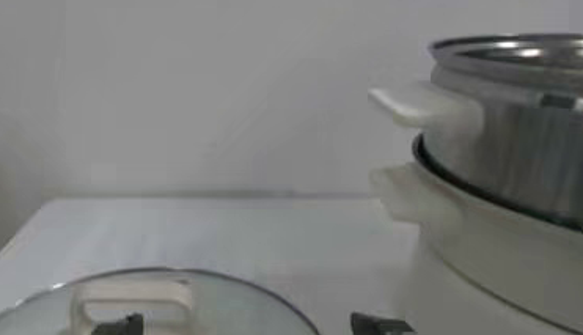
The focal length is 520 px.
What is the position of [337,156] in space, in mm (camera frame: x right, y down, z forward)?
(56, -13, 685)

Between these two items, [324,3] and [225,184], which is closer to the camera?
[324,3]

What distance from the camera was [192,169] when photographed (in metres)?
0.671

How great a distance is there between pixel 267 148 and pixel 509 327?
1.374ft

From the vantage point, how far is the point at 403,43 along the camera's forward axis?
649 millimetres

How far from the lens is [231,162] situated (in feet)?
2.208

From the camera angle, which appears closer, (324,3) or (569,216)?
(569,216)

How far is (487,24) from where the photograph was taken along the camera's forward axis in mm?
653

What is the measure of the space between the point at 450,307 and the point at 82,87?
19.59 inches

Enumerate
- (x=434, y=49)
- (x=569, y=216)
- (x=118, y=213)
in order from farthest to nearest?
(x=118, y=213) → (x=434, y=49) → (x=569, y=216)

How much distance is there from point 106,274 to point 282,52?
0.333 meters

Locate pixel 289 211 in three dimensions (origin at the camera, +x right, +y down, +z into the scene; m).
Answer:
(-0.004, 0.055, 0.645)

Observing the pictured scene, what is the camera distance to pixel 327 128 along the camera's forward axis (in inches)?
26.44

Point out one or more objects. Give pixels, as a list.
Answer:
- white handle [126,304]

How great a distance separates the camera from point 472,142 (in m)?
0.302

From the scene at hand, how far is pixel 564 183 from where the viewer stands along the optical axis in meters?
0.260

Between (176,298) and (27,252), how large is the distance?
0.903 ft

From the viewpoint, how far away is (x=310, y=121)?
66.7cm
